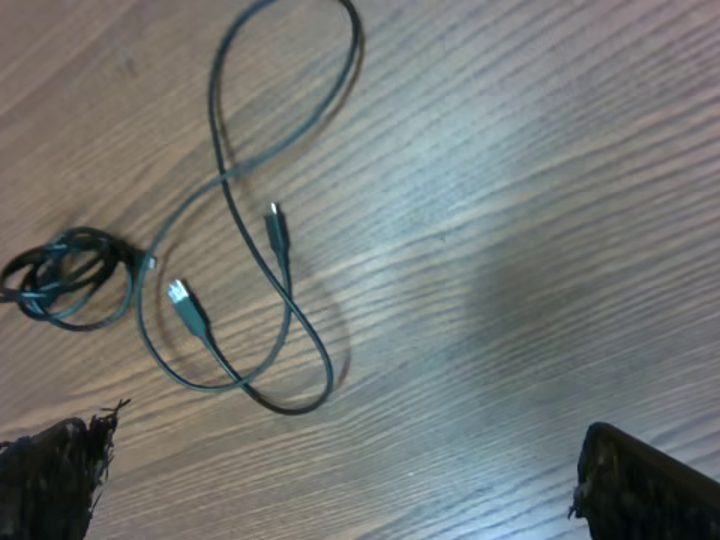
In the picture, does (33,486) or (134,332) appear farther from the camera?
(134,332)

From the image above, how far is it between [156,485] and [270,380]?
0.128 metres

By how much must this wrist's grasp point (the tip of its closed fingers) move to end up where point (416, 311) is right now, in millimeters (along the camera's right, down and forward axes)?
(37, -9, 203)

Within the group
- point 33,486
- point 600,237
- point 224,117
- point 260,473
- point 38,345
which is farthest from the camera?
point 38,345

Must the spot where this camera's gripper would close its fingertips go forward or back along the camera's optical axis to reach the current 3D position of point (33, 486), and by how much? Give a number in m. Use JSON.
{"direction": "back", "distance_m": 0.022}

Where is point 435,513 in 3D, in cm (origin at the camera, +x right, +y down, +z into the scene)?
(4.8, 15.4, 30.8)

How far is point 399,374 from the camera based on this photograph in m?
0.304

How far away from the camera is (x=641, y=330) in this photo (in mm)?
270

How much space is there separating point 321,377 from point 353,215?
10.7cm

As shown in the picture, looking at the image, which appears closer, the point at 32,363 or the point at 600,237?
the point at 600,237

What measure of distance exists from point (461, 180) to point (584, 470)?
0.684 ft

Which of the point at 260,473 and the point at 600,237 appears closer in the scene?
the point at 600,237

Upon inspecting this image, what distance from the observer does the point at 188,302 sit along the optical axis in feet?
1.066

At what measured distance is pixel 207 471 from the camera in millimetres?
343

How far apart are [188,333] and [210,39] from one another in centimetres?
19.7

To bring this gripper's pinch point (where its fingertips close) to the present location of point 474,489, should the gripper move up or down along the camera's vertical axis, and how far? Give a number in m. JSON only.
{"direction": "down", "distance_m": 0.101}

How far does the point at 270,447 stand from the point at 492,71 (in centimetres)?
27.5

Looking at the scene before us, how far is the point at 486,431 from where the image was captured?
29.5cm

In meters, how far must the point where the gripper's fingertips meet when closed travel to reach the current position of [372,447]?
0.232

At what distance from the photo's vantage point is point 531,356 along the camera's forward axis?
11.22 inches

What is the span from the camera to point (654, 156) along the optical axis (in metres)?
0.260

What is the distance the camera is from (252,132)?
310 millimetres

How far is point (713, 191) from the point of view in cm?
25.6

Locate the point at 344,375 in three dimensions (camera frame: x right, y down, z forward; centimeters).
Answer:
(-1.0, 6.8, 31.2)

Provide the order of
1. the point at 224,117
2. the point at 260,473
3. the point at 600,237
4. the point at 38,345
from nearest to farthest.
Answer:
the point at 600,237 < the point at 224,117 < the point at 260,473 < the point at 38,345

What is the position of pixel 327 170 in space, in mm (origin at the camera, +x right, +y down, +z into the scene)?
(-20, -62, 301)

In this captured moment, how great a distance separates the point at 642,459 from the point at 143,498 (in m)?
0.376
